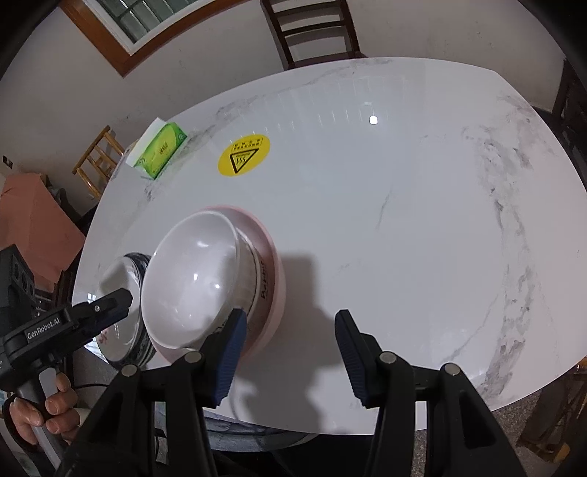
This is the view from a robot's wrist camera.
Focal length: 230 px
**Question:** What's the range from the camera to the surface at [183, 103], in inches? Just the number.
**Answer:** 37.7

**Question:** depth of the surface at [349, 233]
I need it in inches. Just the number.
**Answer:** 9.4

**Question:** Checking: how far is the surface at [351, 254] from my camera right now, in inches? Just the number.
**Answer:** 9.0

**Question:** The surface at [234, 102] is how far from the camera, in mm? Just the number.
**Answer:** 447

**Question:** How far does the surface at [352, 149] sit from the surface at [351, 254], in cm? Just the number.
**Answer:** 15.4

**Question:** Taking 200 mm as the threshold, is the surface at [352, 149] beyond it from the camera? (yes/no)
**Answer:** Yes.

